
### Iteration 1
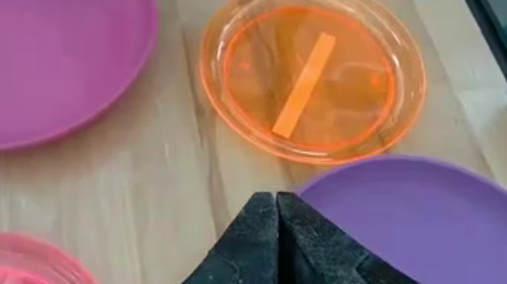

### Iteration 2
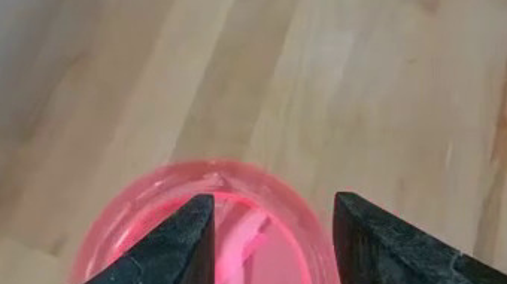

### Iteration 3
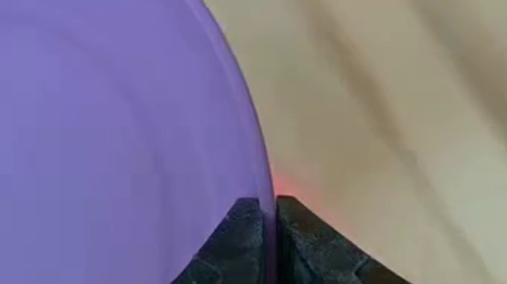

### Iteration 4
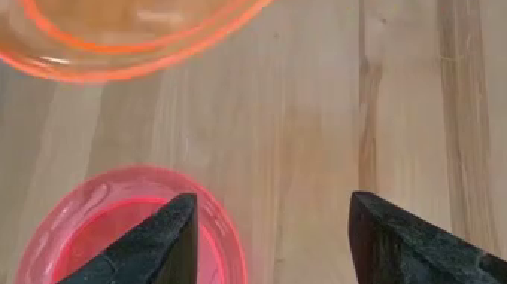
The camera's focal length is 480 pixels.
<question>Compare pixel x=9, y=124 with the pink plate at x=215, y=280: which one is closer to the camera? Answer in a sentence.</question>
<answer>Between the pink plate at x=215, y=280 and pixel x=9, y=124, the nearer to the camera turns out to be the pink plate at x=215, y=280.</answer>
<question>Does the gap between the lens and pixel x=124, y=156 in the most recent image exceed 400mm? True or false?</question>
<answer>false</answer>
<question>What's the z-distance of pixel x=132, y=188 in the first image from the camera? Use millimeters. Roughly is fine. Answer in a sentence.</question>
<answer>The estimated depth of pixel x=132, y=188 in the first image from the camera is 293mm.</answer>
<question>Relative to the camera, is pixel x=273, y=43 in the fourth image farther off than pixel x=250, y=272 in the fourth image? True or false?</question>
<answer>true</answer>
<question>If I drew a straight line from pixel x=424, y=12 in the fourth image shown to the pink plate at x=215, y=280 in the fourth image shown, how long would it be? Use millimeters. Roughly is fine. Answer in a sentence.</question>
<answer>The 3D distance between pixel x=424, y=12 in the fourth image shown and the pink plate at x=215, y=280 in the fourth image shown comes to 208mm.</answer>
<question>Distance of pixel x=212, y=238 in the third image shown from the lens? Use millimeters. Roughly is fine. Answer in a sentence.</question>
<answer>The distance between the camera and pixel x=212, y=238 in the third image shown comes out to 81mm.</answer>
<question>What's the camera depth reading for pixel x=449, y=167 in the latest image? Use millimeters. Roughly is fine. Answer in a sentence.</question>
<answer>In camera coordinates, pixel x=449, y=167 in the latest image has a depth of 267mm.</answer>
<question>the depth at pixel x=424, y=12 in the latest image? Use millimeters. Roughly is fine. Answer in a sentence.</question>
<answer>The distance between the lens and pixel x=424, y=12 in the latest image is 306mm.</answer>
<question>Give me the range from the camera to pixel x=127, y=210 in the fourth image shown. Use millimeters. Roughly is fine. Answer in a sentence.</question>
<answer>In camera coordinates, pixel x=127, y=210 in the fourth image shown has a depth of 312mm.</answer>
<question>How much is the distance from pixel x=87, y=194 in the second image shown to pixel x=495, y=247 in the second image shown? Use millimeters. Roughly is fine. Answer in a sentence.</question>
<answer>The segment joining pixel x=87, y=194 in the second image shown and pixel x=495, y=247 in the second image shown has a length of 245mm.</answer>
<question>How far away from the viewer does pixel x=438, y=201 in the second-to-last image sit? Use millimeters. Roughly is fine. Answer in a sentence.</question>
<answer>From where the picture was taken, pixel x=438, y=201 in the second-to-last image is about 261mm away.</answer>
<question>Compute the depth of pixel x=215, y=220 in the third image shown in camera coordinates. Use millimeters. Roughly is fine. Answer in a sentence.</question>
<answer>Along the camera's viewing axis, pixel x=215, y=220 in the third image shown is 125mm out.</answer>
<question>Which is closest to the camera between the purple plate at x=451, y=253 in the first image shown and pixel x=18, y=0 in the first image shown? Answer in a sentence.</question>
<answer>Of the purple plate at x=451, y=253 in the first image shown and pixel x=18, y=0 in the first image shown, the lower depth value goes to the purple plate at x=451, y=253 in the first image shown.</answer>
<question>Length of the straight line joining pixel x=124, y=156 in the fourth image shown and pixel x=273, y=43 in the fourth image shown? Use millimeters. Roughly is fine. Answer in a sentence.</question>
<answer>The real-world distance between pixel x=124, y=156 in the fourth image shown and pixel x=273, y=43 in the fourth image shown is approximately 128mm.</answer>
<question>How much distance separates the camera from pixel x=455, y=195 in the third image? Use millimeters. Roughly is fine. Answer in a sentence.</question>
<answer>The z-distance from the camera to pixel x=455, y=195 in the third image is 256mm.</answer>
